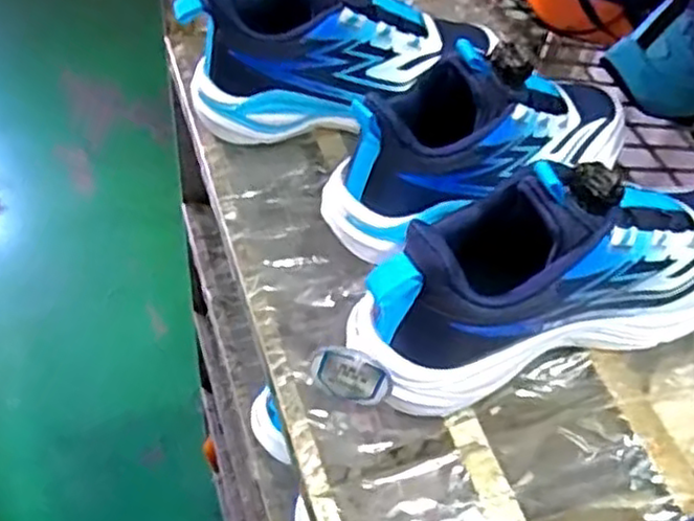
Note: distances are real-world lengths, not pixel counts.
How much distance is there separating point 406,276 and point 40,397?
4.369 feet

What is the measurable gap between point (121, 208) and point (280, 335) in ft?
4.41

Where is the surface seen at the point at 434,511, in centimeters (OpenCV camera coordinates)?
(4.9, 14.0, 40.7)

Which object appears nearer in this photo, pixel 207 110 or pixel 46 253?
pixel 207 110

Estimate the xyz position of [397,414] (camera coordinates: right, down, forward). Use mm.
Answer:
(30, 93, 441)

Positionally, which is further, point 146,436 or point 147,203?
point 147,203

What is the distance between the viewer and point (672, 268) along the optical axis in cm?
43.8

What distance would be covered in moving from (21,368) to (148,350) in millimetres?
300

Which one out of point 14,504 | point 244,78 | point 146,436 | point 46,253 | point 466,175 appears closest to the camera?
point 466,175

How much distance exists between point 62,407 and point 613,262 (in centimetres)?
131.7

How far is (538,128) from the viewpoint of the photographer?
19.51 inches

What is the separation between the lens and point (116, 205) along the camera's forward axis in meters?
1.71

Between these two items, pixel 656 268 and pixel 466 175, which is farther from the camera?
pixel 466 175

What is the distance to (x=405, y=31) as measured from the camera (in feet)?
1.80

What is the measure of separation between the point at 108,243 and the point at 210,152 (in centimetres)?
120.9

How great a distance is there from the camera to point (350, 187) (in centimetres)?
47.9

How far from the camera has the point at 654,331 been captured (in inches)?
19.09

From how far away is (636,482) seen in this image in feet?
1.43

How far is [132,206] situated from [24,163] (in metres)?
0.34

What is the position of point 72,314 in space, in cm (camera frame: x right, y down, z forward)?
(-62.3, 12.1, 160.3)

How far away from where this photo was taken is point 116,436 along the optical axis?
4.559 ft

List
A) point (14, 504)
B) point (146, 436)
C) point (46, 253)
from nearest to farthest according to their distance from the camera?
point (14, 504)
point (146, 436)
point (46, 253)

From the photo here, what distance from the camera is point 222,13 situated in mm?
506
